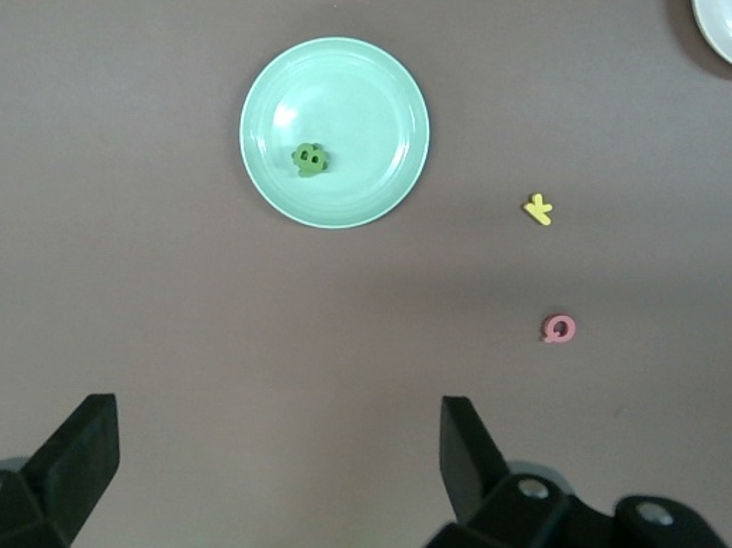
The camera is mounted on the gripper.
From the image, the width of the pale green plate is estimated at 8in.
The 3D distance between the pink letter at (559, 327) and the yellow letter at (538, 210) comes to 6in.
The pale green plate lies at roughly 23in from the camera.
